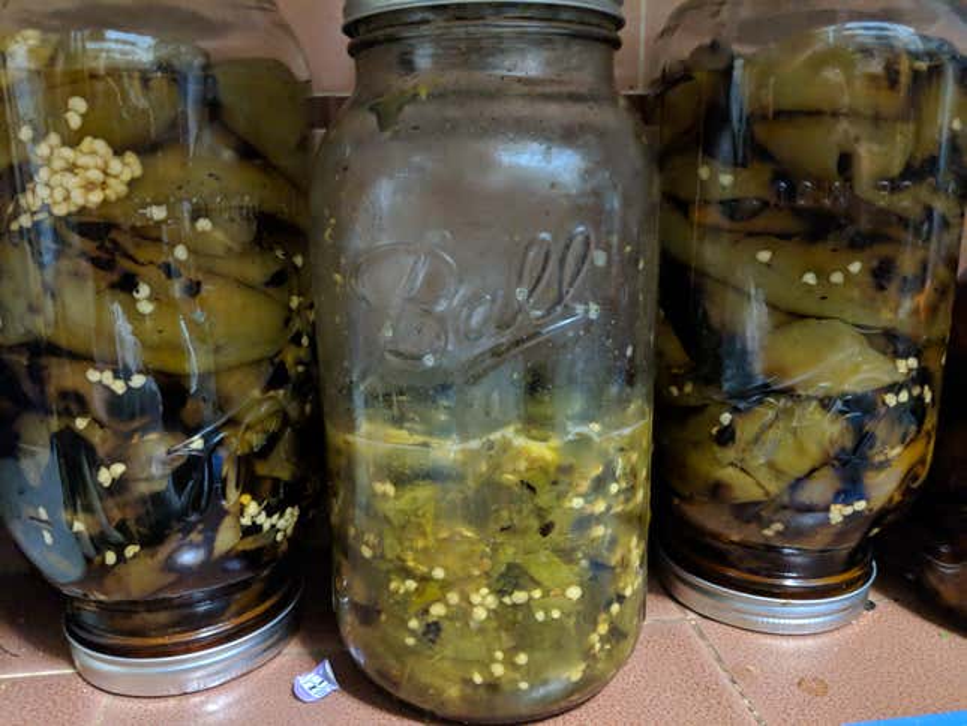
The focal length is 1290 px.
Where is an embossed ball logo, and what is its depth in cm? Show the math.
Position in the image: (471, 303)
Edges: (369, 309), (582, 285)
Size in the image = √((582 − 369)² + (309 − 285)²) = 214 px
Real size ≈ 7.2 cm
Depth = focal length × real size ÷ size in the image = 1290 × 7.2 ÷ 214 = 43.4 cm
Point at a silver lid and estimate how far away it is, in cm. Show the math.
Position in the image: (185, 665)
Edges: (86, 680), (287, 641)
Size in the image = √((287 − 86)² + (680 − 641)²) = 205 px
Real size ≈ 7.8 cm
Depth = focal length × real size ÷ size in the image = 1290 × 7.8 ÷ 205 = 49.1 cm
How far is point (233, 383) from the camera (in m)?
0.464
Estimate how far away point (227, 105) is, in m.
0.451
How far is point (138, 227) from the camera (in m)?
0.439
